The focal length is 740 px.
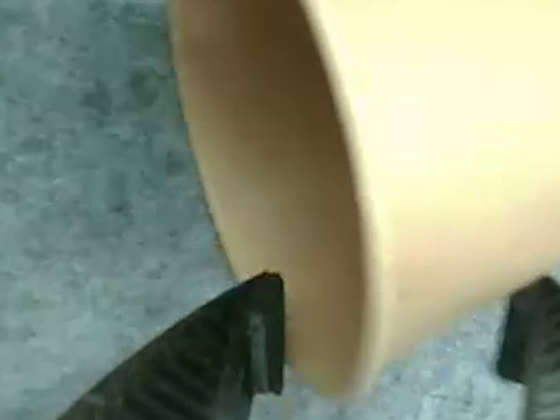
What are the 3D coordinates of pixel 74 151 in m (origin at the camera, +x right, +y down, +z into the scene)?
(-0.040, -0.011, 0.146)

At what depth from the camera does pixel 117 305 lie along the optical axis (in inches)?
6.02

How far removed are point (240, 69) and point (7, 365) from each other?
0.239 feet

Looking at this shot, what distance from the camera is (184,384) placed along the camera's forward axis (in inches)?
4.00

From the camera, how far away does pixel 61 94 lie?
14.4 centimetres

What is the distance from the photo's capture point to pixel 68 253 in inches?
5.88

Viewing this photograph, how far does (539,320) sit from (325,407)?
0.07 meters

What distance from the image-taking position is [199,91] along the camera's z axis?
0.14m

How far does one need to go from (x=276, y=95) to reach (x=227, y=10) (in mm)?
21

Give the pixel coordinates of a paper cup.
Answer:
[532,50]

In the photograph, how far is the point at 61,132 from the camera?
0.14 meters

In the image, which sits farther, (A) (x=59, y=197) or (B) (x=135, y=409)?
(A) (x=59, y=197)

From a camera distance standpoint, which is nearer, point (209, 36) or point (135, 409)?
point (135, 409)

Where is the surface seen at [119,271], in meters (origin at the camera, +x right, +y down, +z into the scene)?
(-0.032, 0.012, 0.152)

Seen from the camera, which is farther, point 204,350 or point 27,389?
point 27,389

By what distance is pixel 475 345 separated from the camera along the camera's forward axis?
6.69 inches

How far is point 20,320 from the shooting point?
0.492 ft

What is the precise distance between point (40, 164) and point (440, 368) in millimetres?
96
